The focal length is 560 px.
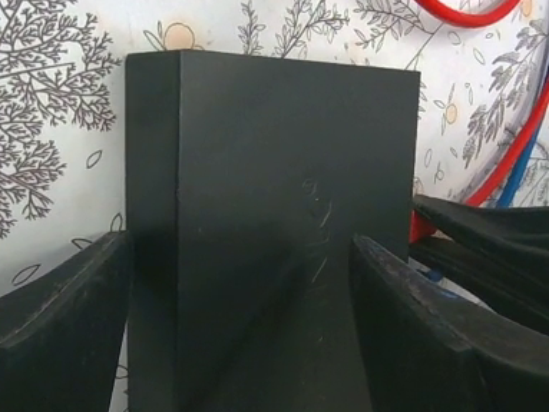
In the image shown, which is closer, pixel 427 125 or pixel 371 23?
pixel 371 23

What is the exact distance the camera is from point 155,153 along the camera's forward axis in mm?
136

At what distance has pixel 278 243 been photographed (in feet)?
0.508

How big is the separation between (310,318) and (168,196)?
0.061 metres

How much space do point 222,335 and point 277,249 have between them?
0.027 m

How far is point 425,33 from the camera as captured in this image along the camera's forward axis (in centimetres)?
23.5

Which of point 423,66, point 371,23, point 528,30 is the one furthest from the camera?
point 528,30

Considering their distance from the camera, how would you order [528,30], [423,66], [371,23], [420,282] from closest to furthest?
1. [420,282]
2. [371,23]
3. [423,66]
4. [528,30]

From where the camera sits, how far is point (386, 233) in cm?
18.9

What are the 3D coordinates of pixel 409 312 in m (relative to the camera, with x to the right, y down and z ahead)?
(0.023, 0.018, 0.097)

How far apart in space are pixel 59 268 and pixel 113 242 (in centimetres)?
2.1

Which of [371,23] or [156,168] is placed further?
[371,23]

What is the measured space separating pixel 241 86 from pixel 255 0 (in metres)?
0.046

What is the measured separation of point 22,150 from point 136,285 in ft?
0.148

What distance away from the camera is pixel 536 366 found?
0.066 meters

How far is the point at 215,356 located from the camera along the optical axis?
0.475 ft

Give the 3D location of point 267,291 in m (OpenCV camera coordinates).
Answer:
(-0.002, 0.023, 0.154)

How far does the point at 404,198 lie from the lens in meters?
0.193

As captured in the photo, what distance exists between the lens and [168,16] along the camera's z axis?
15.0cm

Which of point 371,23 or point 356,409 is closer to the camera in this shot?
point 356,409

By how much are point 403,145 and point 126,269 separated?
3.97 inches

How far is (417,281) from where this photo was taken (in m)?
0.111

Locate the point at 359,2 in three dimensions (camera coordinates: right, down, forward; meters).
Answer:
(0.031, -0.075, 0.204)
